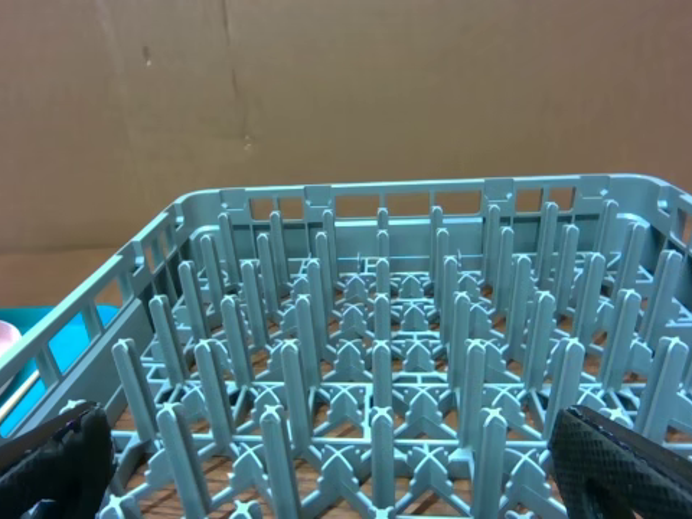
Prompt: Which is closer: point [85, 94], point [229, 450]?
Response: It's point [229, 450].

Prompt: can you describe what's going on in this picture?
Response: a grey-blue plastic dish rack with rows of upright pegs sits on a brown surface, with nothing standing in it. a plain brown wall is behind it, and part of something bright blue shows at the left edge. two dark gripper fingers poke in from the bottom corners.

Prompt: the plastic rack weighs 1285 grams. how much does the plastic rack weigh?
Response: it weighs 1285 grams.

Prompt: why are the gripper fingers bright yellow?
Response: they're not yellow, they're black

